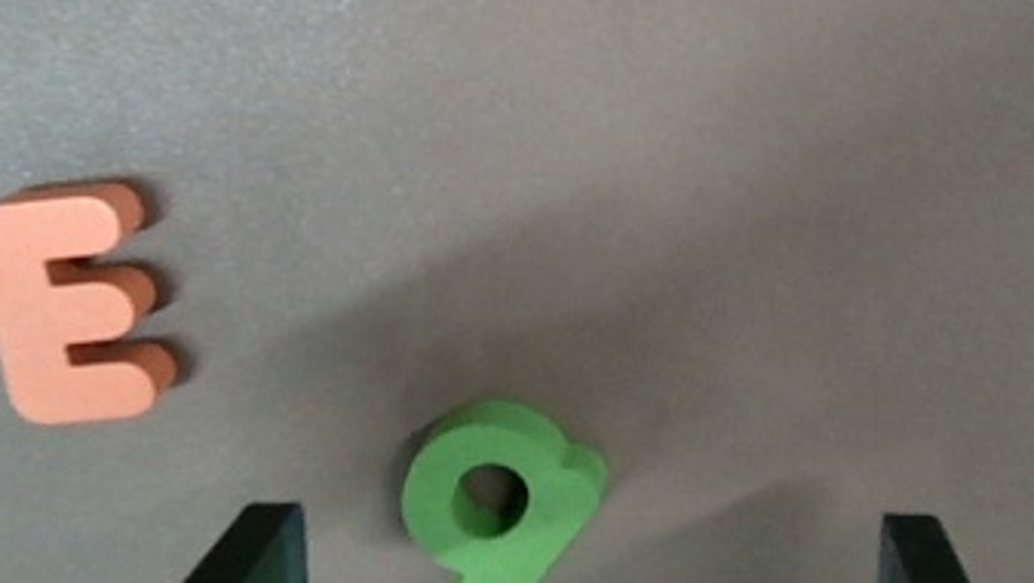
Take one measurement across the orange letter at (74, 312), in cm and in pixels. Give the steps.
True size ≈ 3.2 cm
Opposite edges: (49, 190), (97, 418)
Size in pixels = √((97 − 49)² + (418 − 190)²) = 233 px
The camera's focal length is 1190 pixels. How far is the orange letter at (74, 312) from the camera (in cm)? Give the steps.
Depth = focal length × true size ÷ size in pixels = 1190 × 3.2 ÷ 233 = 16.3 cm
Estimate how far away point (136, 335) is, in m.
0.17
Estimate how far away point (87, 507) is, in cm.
17.2
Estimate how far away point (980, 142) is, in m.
0.16
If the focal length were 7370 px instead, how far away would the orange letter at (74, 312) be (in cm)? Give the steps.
Depth = focal length × true size ÷ size in pixels = 7370 × 3.2 ÷ 233 = 101.2 cm
